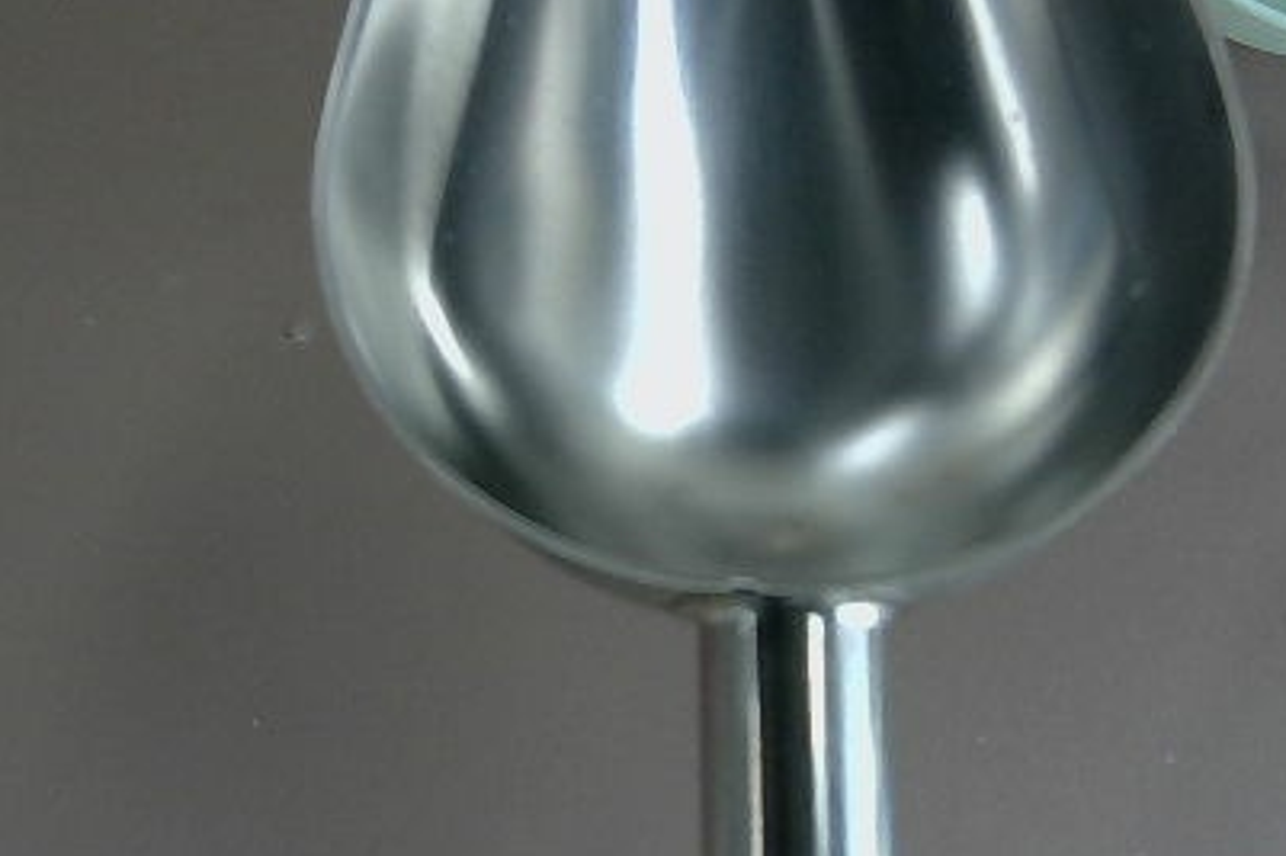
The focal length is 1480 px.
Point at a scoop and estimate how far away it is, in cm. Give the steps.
Pixel: (780, 161)
Opposite edges: (363, 378), (1197, 378)
Size in pixels = 1197 - 363 = 834 px
Actual size ≈ 7.8 cm
Depth = focal length * actual size / size in pixels = 1480 * 7.8 / 834 = 13.8 cm
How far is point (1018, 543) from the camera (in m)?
0.137
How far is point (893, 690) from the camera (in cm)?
35.9
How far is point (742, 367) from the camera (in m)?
0.140
